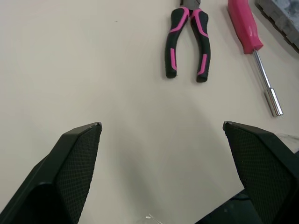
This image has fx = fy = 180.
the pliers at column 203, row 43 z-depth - 0.213 metres
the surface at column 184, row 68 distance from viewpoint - 0.211 metres
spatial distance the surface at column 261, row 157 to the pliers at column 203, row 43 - 0.174 metres
